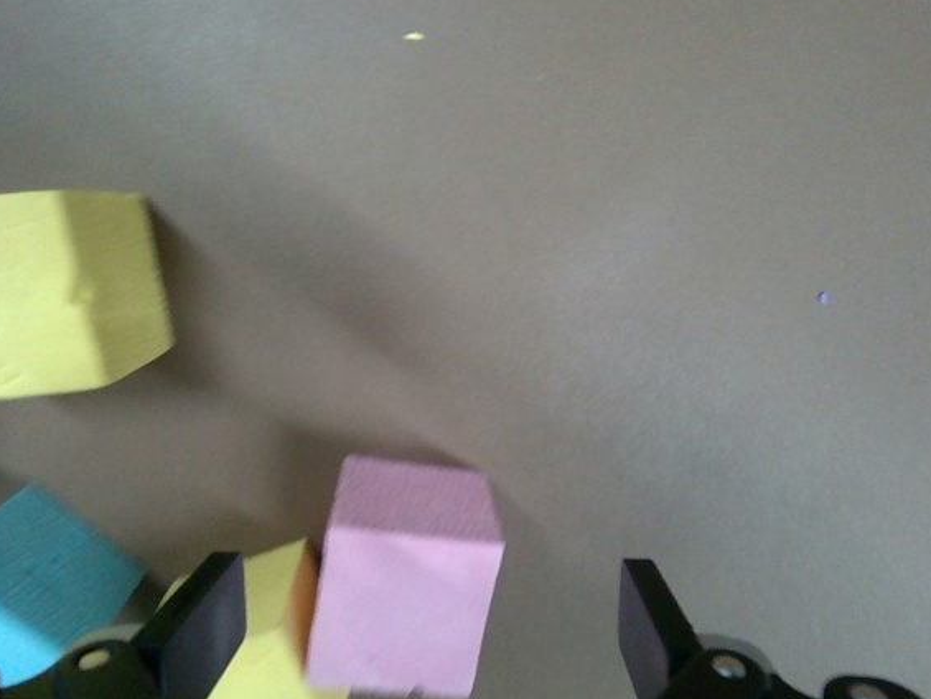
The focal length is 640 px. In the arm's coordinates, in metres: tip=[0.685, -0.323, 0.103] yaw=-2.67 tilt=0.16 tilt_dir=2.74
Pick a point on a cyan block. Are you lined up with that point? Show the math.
Cyan block: at (33, 577)
Going straight down, the gripper lands at: (422, 446)
Offset right in the image ≈ -0.140 m
Offset up in the image ≈ -0.028 m
Image right, in the arm's axes = (cos(yaw), sin(yaw)) = (cos(-2.67), sin(-2.67)) = (-0.891, -0.454)
Image up, in the arm's axes = (-sin(yaw), cos(yaw)) = (0.454, -0.891)
Move = offset right · image right + offset up · image up = -0.140 · (-0.891, -0.454) + (-0.028) · (0.454, -0.891) = (0.112, 0.089) m
Target = tip + move = (0.685, -0.323) + (0.112, 0.089) = (0.797, -0.234) m
Distance to move = √(0.112² + 0.089²) = 0.143 m
Lined up (within 0.02 m)? 0.143 ≥ 0.02, so no
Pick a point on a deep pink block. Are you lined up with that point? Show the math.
Deep pink block: at (414, 544)
Going straight down, the gripper lands at: (422, 446)
Offset right in the image ≈ -0.005 m
Offset up in the image ≈ -0.013 m
Image right, in the arm's axes = (cos(yaw), sin(yaw)) = (cos(-2.67), sin(-2.67)) = (-0.891, -0.454)
Image up, in the arm's axes = (-sin(yaw), cos(yaw)) = (0.454, -0.891)
Move = offset right · image right + offset up · image up = -0.005 · (-0.891, -0.454) + (-0.013) · (0.454, -0.891) = (-0.001, 0.014) m
Target = tip + move = (0.685, -0.323) + (-0.001, 0.014) = (0.684, -0.309) m
Distance to move = √((-0.001)² + 0.014²) = 0.014 m
Lined up (within 0.02 m)? 0.014 < 0.02, so yes
